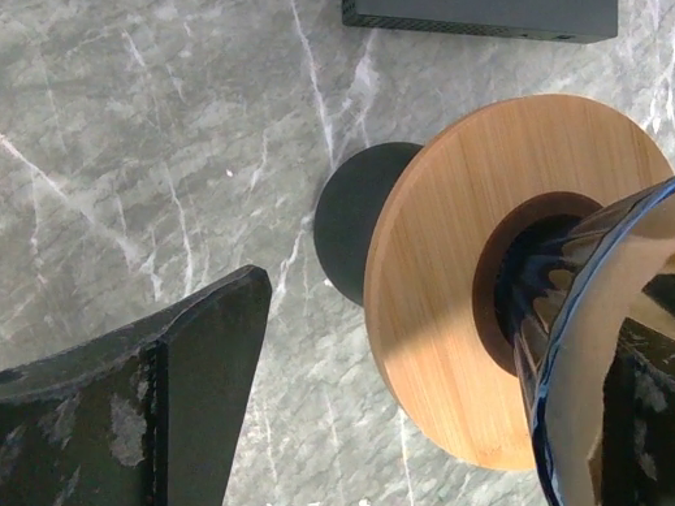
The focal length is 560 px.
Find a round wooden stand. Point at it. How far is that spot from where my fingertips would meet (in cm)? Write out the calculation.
Where the fingertips would meet: at (399, 277), depth ≈ 14.9 cm
Round wooden stand: at (540, 156), depth ≈ 16.9 cm
Ahead = object depth - fingertip depth = 16.9 - 14.9 = 2.0 cm
Right of the fingertips ≈ 4.2 cm
Down from the fingertips ≈ -3.4 cm
Distance = sqrt(ahead^2 + right^2 + down^2) = sqrt(2.0^2 + 4.2^2 + (-3.4)^2) = 5.8 cm
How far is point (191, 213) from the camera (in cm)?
26.5
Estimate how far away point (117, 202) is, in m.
0.251
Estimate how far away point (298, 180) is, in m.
0.283
